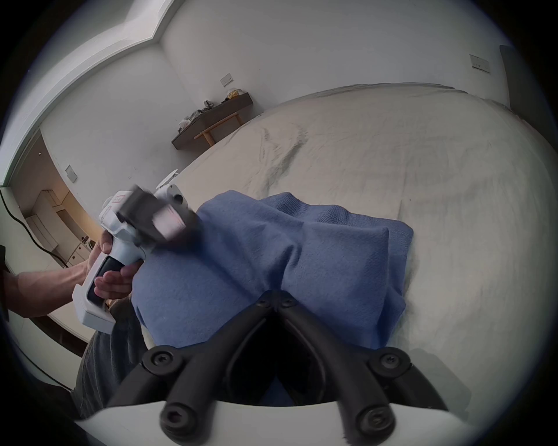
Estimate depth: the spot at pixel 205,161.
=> I'd say 0.625 m.
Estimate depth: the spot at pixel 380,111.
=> I'd say 0.302 m.
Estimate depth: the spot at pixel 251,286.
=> I'd say 0.117 m.
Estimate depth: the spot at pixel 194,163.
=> I'd say 0.745 m.
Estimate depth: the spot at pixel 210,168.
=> I'd say 0.477 m.
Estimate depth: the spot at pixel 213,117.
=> I'd say 1.120 m.
